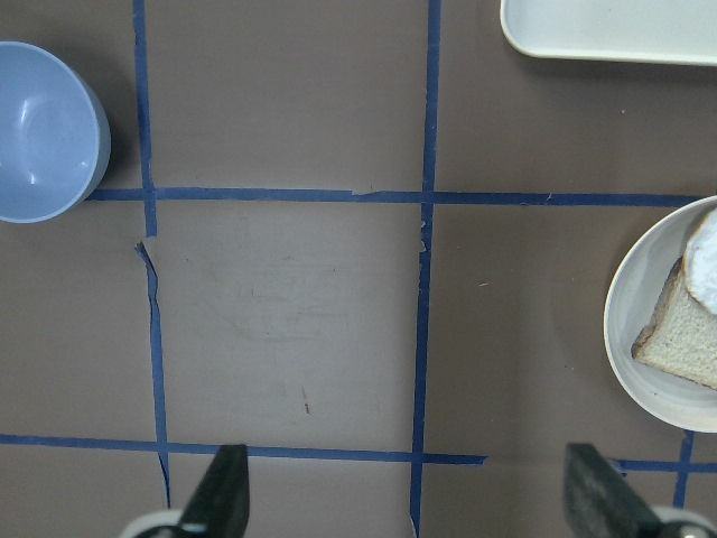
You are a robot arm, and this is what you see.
> How big is the gap between the gripper tips and the bread at x=678, y=342 (cm)? Roughly is fine.
37 cm
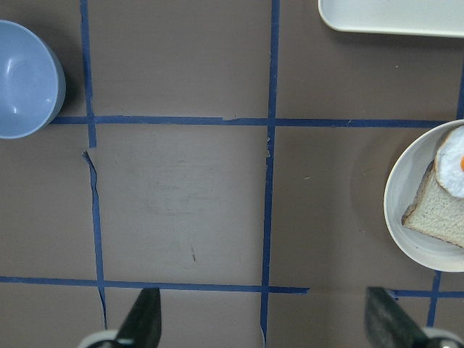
> How big is the gap between the gripper tips and the egg at x=450, y=154 (cm)? Roughly is fine.
37 cm
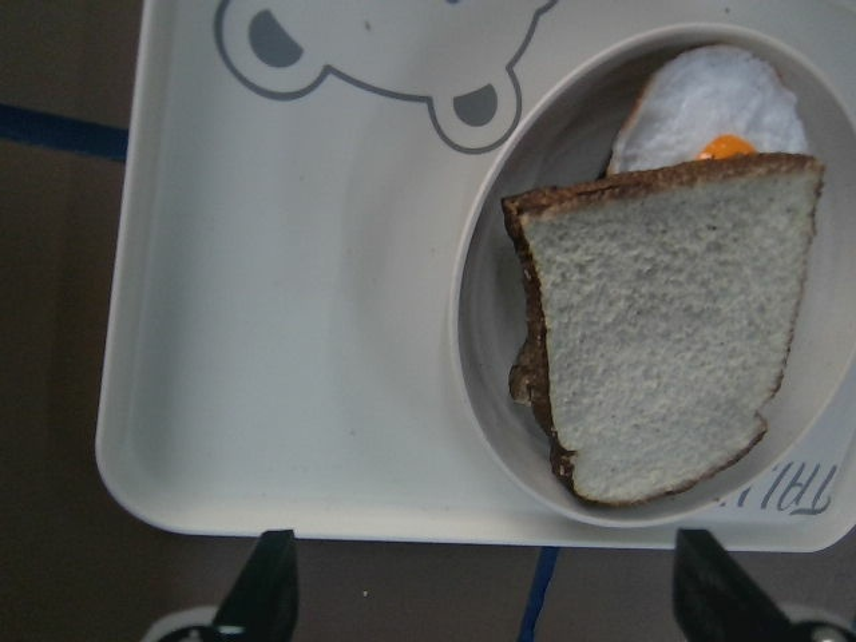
> How big is the gap between the gripper tips and the egg at x=717, y=100 (cm)? Roughly is fine.
17 cm
